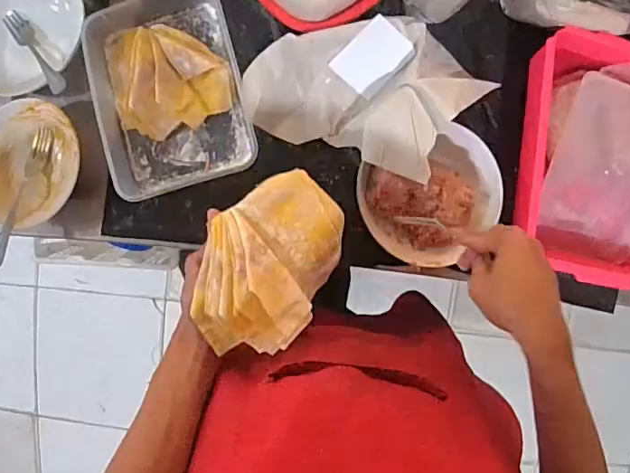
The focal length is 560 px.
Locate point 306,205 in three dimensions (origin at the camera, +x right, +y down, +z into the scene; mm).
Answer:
(-8, -30, 539)

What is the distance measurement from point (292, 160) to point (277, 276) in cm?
20.2

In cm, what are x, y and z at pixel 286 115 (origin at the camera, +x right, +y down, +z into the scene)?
(-3.4, -14.6, 65.7)

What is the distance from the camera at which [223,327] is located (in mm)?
534

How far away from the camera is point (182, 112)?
640 mm

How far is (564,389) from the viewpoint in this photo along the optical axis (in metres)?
0.42

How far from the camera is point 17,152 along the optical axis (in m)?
0.63

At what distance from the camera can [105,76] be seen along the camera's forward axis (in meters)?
0.65

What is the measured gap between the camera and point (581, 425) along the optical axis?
0.41 meters

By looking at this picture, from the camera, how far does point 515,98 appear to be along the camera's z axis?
0.70 m

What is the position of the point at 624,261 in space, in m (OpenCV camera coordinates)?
(0.433, 0.020, 0.697)

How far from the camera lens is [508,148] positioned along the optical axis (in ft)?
2.25

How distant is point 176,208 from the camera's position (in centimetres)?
65.7
